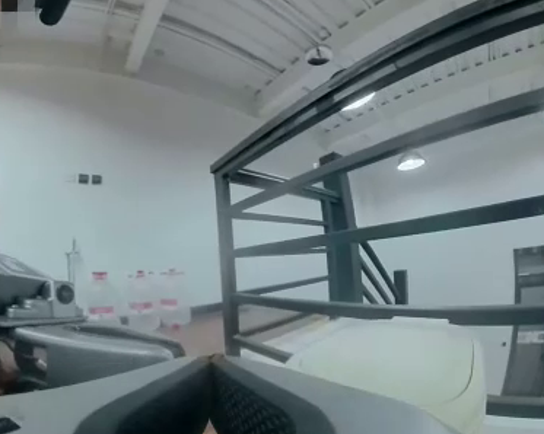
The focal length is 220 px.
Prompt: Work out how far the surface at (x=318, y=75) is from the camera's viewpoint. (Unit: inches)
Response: 127.4 inches

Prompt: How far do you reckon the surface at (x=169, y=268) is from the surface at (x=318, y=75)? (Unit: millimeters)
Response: 3470 millimeters

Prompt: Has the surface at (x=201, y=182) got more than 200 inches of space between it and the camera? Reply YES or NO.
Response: NO

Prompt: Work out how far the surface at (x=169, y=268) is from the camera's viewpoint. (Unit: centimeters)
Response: 210.7 centimeters

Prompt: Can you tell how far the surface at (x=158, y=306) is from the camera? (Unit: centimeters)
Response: 181.9 centimeters

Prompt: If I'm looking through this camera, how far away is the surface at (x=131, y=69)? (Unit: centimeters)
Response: 223.5 centimeters

